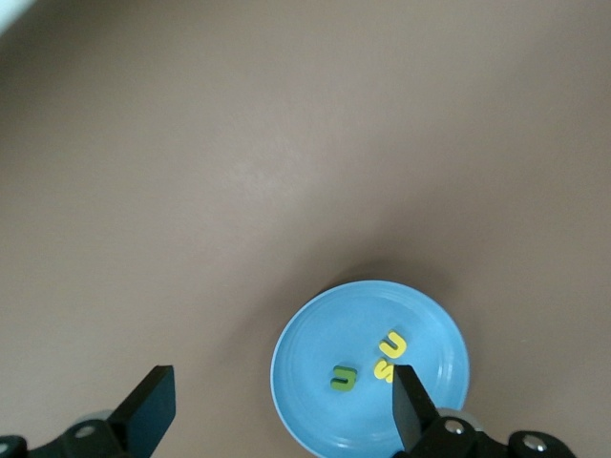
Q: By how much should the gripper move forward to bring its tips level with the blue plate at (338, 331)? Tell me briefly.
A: The blue plate at (338, 331): 21.3 centimeters.
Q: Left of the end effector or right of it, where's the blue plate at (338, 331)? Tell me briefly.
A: Right.
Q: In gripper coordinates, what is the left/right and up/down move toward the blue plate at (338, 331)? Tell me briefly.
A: Shift 4.1 centimeters right and 5.8 centimeters down.
